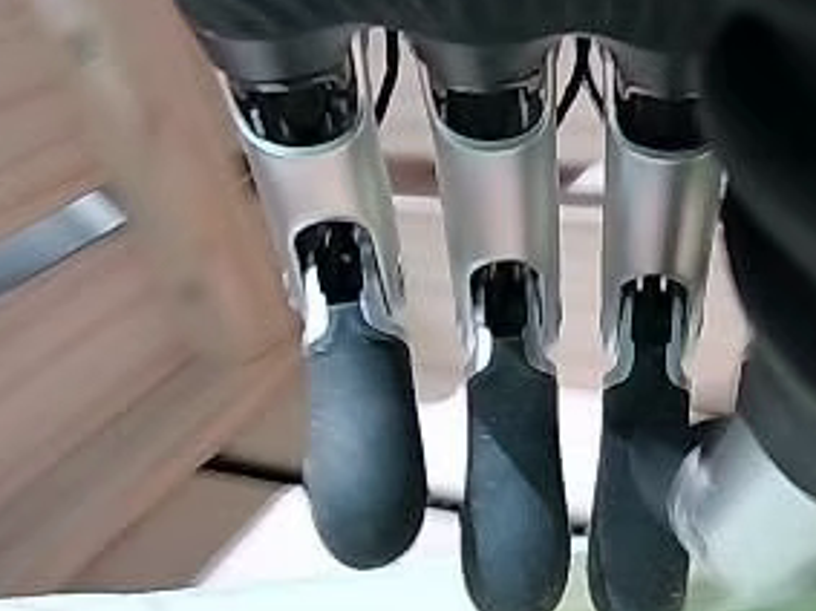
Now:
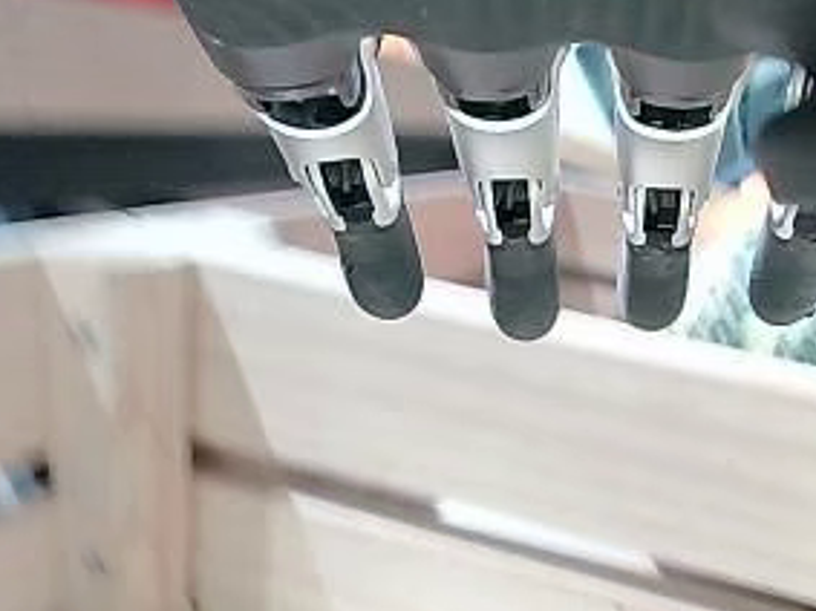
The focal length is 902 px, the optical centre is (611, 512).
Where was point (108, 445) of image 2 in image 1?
[153, 163]
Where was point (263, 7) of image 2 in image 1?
on the gripper
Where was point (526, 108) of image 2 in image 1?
on the gripper
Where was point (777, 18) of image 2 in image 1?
on the gripper
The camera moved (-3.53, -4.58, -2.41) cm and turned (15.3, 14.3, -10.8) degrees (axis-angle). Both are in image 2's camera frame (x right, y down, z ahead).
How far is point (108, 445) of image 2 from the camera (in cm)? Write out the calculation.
In image 1: (153, 163)
Lens distortion: small
Without the rotation = (153, 163) rotated by (-15.3, -14.3, 10.8) degrees = (-59, 280)
Disparity in x = -59 − 108 = -167 px
Pixels from centre = -59 − 611 = -670 px
Depth = (focal length × move right − pixels from centre × move ahead) ÷ disparity = (902 × (-3.53) − (-670) × (-2.41)) ÷ (-167) = (-3184.06 − 1614.7) ÷ (-167) = -4798.76 ÷ (-167) = 28.7 cm
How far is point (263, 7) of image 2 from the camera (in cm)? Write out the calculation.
In image 1: it moves with the camera, so can't triangulate
Estimated depth ≈ 8.1 cm
